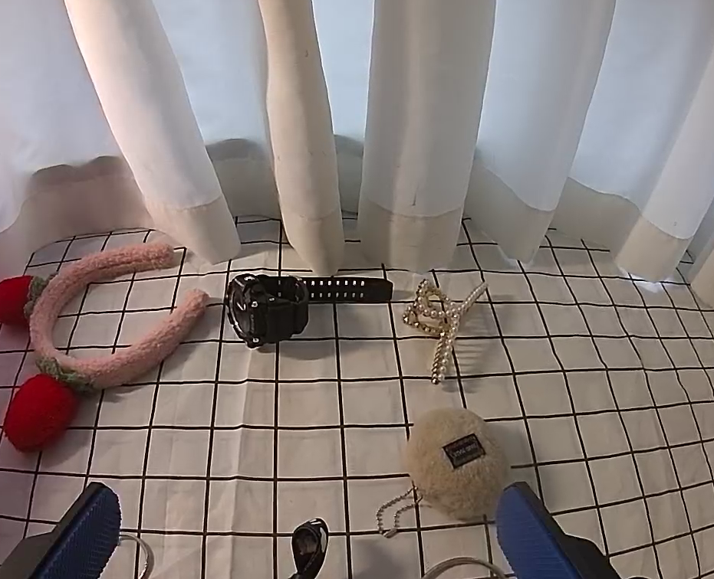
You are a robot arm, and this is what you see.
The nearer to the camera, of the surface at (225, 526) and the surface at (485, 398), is the surface at (225, 526).
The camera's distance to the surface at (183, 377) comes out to 340 mm.
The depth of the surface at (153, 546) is 250 mm.
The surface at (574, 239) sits 489 mm from the camera.
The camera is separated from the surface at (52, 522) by 249 mm.
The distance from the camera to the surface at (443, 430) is 285 mm.
